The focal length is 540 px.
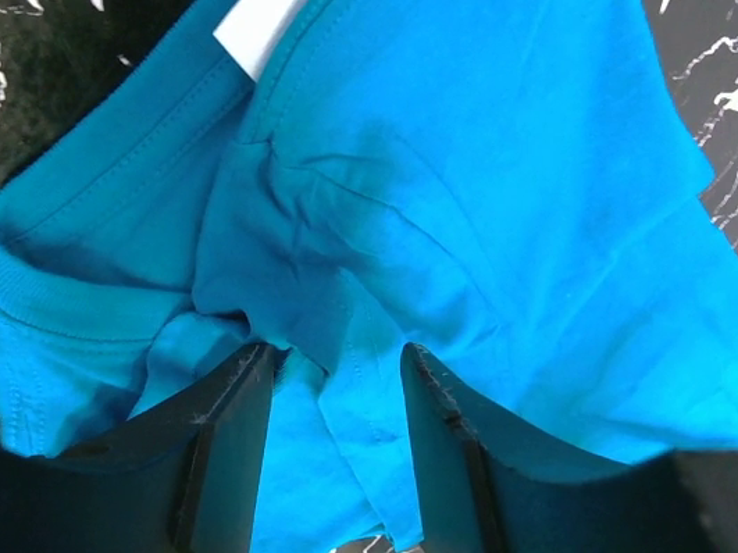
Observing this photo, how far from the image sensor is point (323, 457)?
0.185 metres

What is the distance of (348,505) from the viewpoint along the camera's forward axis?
0.206 metres

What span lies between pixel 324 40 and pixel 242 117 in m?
0.027

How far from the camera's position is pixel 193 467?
0.074 m

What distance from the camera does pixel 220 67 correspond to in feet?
0.414

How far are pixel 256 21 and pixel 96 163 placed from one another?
49mm

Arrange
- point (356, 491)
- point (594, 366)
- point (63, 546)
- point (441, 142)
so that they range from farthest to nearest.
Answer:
point (594, 366)
point (356, 491)
point (441, 142)
point (63, 546)

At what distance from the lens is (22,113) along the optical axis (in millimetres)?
114

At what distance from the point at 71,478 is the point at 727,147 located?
0.298 meters

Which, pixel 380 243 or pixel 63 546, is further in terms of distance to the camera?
pixel 380 243

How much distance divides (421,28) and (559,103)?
0.062 m

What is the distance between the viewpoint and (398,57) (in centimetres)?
14.5

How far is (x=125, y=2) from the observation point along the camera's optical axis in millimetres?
114

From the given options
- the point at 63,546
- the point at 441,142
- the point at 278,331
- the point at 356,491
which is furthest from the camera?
the point at 356,491

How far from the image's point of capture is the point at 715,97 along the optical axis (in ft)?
0.768

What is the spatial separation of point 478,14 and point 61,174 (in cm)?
11.6

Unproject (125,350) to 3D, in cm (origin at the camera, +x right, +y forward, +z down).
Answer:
(-6.6, 14.2, 2.0)

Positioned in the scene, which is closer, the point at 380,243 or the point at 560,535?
the point at 560,535

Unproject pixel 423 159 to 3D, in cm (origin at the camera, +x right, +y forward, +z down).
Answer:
(1.6, 16.6, -3.6)

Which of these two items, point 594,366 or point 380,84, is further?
point 594,366

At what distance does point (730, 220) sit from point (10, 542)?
13.35 inches

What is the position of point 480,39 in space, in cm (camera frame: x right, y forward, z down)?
(3.1, 15.5, -6.7)

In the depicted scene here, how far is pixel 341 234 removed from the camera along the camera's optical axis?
0.516ft
